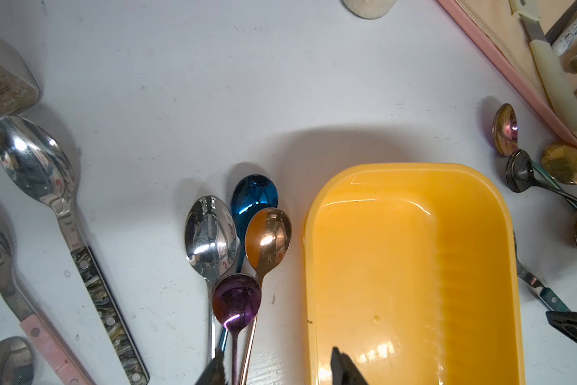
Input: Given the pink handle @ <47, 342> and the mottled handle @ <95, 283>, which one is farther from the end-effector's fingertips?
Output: the pink handle
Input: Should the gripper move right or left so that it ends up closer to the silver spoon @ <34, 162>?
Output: left
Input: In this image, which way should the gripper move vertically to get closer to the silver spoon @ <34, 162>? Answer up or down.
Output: up
